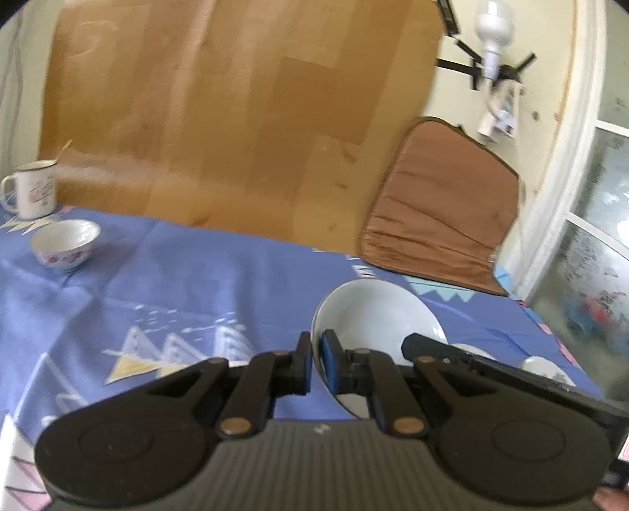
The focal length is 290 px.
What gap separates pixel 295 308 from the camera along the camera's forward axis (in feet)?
1.016

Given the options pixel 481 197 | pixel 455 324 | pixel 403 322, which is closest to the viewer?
pixel 403 322

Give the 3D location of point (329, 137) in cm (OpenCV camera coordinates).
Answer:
(1.2, -22.3, 46.3)

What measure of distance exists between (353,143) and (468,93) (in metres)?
0.269

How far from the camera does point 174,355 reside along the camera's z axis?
20.4cm

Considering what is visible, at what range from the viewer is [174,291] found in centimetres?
27.1

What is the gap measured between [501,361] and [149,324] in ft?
1.298

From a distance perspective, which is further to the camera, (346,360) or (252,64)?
(252,64)

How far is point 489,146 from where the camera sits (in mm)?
505

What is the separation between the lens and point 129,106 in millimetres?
367

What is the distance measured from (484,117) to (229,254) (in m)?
0.537

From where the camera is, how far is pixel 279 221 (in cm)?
50.3

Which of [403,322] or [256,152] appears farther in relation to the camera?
[256,152]

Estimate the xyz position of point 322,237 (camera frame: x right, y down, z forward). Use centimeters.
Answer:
(0.0, -5.7, 52.5)

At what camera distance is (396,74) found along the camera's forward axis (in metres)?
0.413

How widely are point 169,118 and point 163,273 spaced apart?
29.2 centimetres

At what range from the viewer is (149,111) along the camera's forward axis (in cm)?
38.2

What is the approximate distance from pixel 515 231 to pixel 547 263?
12.5cm

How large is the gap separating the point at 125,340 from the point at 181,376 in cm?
16.7

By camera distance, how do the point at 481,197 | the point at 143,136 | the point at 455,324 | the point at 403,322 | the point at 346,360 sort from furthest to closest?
the point at 481,197 > the point at 143,136 > the point at 455,324 > the point at 403,322 > the point at 346,360

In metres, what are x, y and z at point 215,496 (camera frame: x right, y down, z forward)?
(-0.018, 0.039, 0.036)

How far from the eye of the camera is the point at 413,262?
1.755ft
